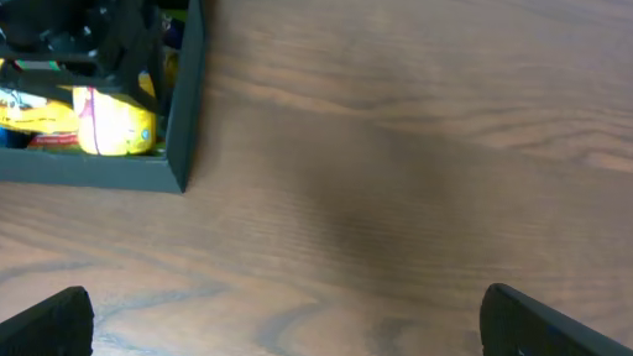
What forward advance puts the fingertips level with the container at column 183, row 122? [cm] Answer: Around 24.8 centimeters
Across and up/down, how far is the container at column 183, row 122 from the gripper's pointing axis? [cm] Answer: Left 8.2 centimeters / down 3.2 centimeters
